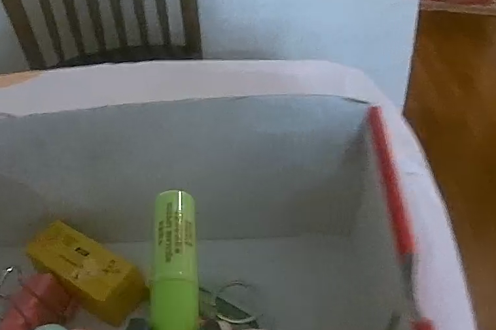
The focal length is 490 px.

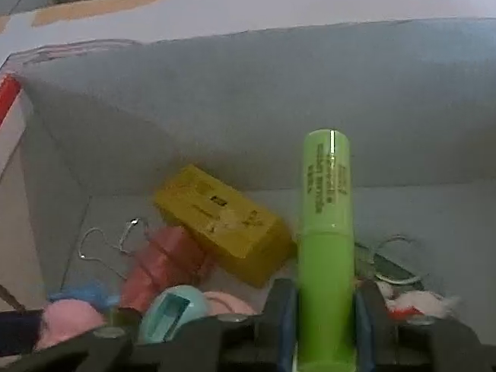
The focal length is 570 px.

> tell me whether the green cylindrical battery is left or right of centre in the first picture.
left
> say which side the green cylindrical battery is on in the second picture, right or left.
right
